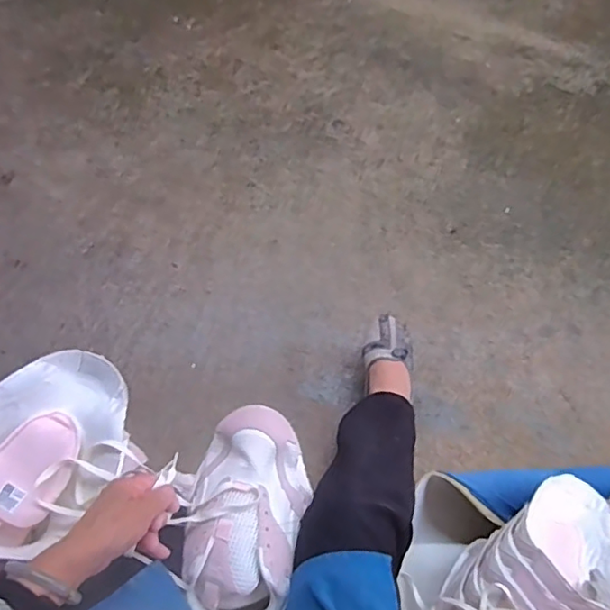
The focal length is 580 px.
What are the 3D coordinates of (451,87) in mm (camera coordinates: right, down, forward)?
(358, -516, 1535)

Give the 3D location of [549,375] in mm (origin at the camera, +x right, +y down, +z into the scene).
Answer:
(448, 136, 1071)

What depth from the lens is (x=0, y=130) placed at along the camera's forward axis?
135.0 cm

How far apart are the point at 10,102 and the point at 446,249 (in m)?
1.06

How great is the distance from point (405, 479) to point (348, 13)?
1361mm

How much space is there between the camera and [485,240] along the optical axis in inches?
48.87

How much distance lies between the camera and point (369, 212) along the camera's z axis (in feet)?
4.22

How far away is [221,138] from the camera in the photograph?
4.582ft

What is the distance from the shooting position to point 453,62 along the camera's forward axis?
1.59 metres

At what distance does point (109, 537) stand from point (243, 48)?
140.5 cm

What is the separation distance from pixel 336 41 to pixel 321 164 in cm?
43.2

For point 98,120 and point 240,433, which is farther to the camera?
point 98,120

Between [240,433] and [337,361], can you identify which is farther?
[337,361]

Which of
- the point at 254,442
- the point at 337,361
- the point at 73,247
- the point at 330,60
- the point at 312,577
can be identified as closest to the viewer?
the point at 312,577

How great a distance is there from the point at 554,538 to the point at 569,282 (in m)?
0.59

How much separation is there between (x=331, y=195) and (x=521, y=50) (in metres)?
0.72

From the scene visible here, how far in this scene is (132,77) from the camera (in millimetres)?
1481

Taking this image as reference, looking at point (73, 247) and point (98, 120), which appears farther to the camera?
point (98, 120)

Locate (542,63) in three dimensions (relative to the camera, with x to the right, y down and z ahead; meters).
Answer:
(0.599, -0.593, 1.603)

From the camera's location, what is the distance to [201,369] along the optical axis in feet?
3.42

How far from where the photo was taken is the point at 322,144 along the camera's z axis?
1400 mm

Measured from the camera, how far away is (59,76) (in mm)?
1467

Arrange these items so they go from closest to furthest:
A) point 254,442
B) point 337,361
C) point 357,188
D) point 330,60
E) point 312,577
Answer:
point 312,577
point 254,442
point 337,361
point 357,188
point 330,60
